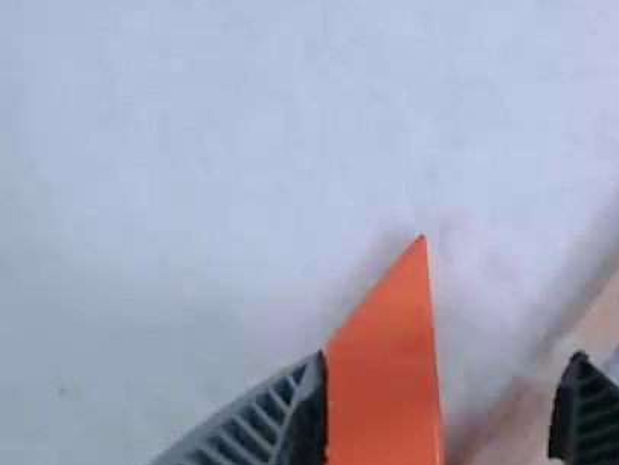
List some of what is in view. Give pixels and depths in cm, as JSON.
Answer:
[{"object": "orange parallelogram", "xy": [384, 407], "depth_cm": 14.0}]

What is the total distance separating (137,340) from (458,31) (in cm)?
10.0

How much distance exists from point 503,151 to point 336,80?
0.135 ft

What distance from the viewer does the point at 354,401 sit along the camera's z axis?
0.141m

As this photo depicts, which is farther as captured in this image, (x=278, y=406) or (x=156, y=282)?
(x=156, y=282)

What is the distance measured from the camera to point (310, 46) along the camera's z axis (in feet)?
0.519

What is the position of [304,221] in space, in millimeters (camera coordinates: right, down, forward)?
(-1, -2, 155)

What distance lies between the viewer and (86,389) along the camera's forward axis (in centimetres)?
15.8

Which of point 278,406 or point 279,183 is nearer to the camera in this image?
point 278,406

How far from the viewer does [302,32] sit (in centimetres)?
15.9

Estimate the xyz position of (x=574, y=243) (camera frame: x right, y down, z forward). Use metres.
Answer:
(0.058, 0.002, 0.148)

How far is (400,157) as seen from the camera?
0.154 metres

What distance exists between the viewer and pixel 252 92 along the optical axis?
0.159m

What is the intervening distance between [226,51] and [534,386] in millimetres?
101

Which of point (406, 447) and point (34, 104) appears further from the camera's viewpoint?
point (34, 104)

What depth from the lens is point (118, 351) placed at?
157mm

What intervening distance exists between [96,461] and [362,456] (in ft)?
0.197

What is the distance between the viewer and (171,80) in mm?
161
